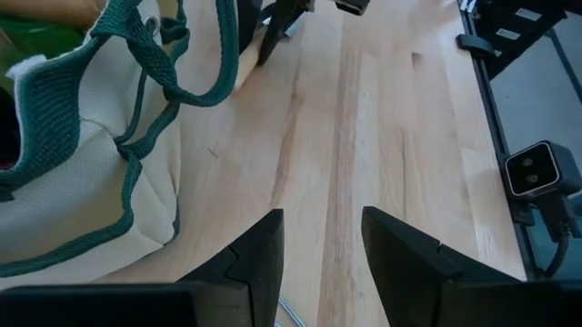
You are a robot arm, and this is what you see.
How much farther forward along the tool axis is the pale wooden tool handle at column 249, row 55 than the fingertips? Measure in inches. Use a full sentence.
The fingertips would draw level with the pale wooden tool handle at column 249, row 55 after a forward move of 8.4 in.
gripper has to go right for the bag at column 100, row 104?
nope
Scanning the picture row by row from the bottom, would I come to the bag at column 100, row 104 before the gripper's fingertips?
Nope.
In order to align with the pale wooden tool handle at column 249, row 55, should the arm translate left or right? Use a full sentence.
To reach the pale wooden tool handle at column 249, row 55, the hand has to go left.
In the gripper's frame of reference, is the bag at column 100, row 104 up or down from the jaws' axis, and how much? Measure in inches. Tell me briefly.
Move the gripper 1.6 in up.
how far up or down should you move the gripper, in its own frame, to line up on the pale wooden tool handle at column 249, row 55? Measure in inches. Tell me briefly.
Move 2.3 in up.
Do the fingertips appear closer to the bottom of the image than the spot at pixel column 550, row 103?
Yep.
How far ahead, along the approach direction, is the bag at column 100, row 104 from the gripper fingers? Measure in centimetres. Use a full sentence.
Moving straight along its axis, the tool tip reaches the level of the bag at column 100, row 104 after 0.8 cm.
